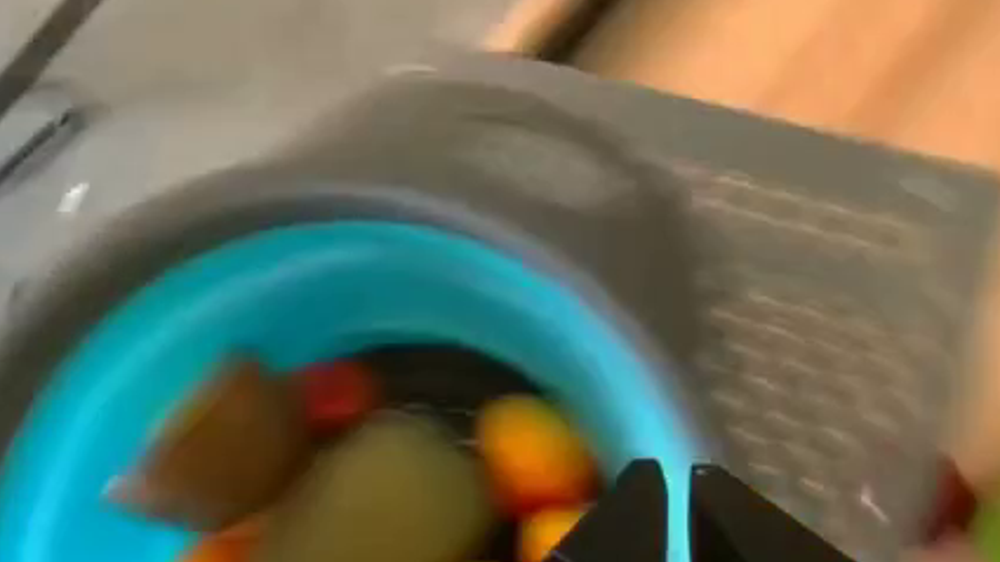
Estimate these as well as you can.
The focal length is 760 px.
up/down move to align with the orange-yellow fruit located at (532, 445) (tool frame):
down by 0.031 meters
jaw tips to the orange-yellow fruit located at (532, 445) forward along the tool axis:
0.088 meters
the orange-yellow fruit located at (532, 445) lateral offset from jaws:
left by 0.029 meters
